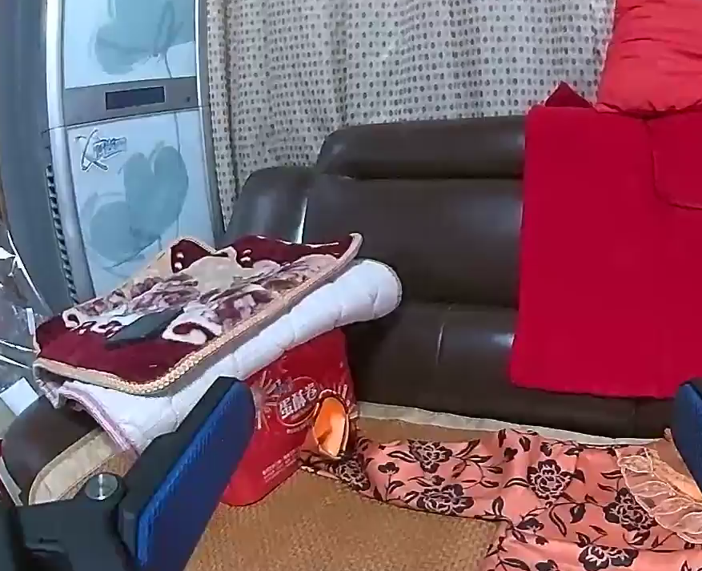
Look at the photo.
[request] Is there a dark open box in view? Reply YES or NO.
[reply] NO
[request] Any red gift box in view? Reply YES or NO.
[reply] YES
